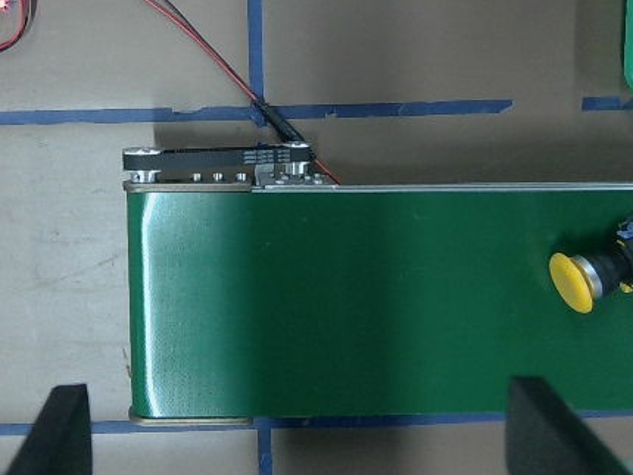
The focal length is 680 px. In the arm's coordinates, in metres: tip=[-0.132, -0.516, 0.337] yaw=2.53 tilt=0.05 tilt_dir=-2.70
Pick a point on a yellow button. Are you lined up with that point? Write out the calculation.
Yellow button: at (570, 281)
Spot straight below the gripper: (253, 210)
Offset right in the image ≈ 0.199 m
Offset up in the image ≈ -0.049 m
Image right, in the arm's axes = (cos(yaw), sin(yaw)) = (cos(2.53), sin(2.53)) = (-0.819, 0.574)
Image up, in the arm's axes = (-sin(yaw), cos(yaw)) = (-0.574, -0.819)
Move = offset right · image right + offset up · image up = 0.199 · (-0.819, 0.574) + (-0.049) · (-0.574, -0.819) = (-0.135, 0.154) m
Target = tip + move = (-0.132, -0.516) + (-0.135, 0.154) = (-0.267, -0.362) m
Length of the move = √((-0.135)² + 0.154²) = 0.205 m
Lined up (within 0.02 m)? 0.205 ≥ 0.02, so no
